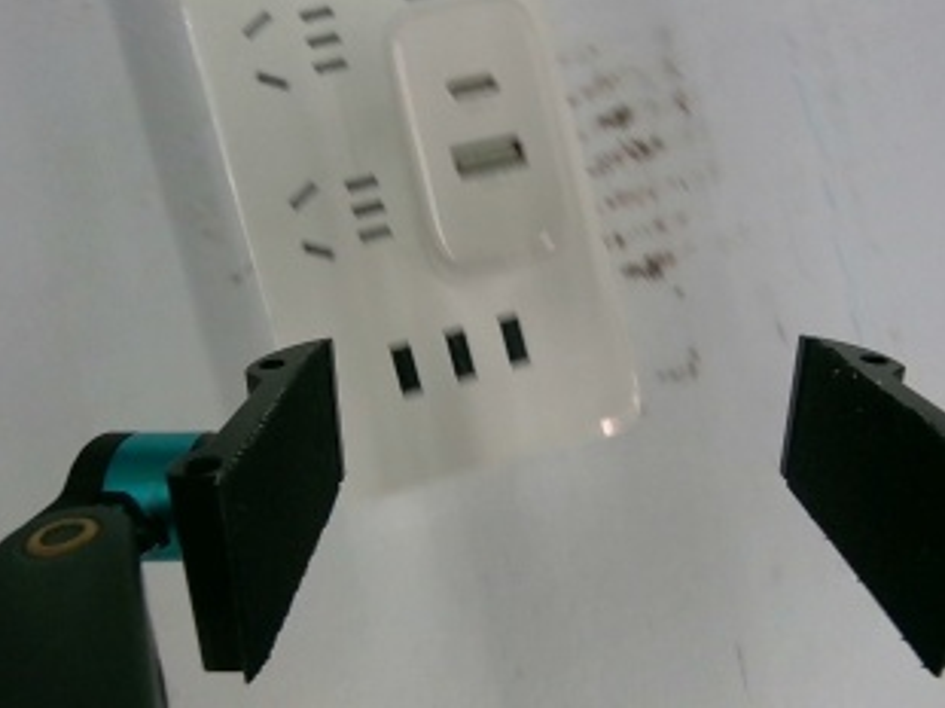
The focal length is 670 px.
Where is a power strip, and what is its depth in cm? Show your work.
Location: (388, 99)
Endpoints: (252, 242), (577, 159)
Apparent span = √((577 - 252)² + (242 - 159)²) = 335 px
Real span ≈ 8.3 cm
Distance from the camera = focal length × real span / apparent span = 670 × 8.3 / 335 = 16.6 cm
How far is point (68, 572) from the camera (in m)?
0.057
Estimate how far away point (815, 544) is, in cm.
20.8
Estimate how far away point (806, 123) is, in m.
0.205
